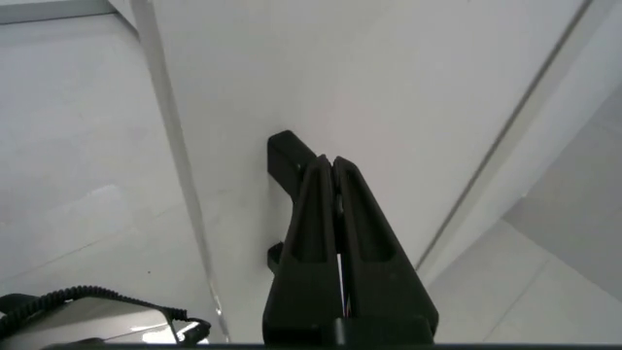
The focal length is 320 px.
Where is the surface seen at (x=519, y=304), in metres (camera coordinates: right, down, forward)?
(0.511, 0.313, 0.772)

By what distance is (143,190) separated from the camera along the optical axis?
913mm

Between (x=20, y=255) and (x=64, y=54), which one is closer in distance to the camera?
(x=20, y=255)

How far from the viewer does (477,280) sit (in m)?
0.82

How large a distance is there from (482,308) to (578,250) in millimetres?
360

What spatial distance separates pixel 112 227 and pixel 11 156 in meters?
0.38

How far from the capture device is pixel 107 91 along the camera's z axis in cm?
110.8

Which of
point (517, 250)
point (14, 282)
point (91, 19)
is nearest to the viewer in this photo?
point (14, 282)

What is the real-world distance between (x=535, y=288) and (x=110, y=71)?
60.13 inches

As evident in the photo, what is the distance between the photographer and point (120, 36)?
1.22 m

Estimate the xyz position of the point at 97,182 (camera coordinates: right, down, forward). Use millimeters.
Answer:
(-613, 13, 888)

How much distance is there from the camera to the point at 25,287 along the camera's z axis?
66.8 cm

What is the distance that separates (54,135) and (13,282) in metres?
0.48

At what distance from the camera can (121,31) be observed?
1229 millimetres

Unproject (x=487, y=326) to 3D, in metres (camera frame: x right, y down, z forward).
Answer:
(0.407, 0.344, 0.727)

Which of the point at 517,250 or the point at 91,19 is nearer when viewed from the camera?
the point at 517,250

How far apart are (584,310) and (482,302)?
250 millimetres

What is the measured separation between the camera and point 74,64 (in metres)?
1.12

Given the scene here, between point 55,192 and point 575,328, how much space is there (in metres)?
1.34

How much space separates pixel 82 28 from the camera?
1.20 m

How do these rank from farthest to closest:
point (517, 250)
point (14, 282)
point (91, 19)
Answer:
point (91, 19), point (517, 250), point (14, 282)

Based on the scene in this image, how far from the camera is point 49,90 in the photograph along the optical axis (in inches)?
42.17

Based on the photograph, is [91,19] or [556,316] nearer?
[556,316]
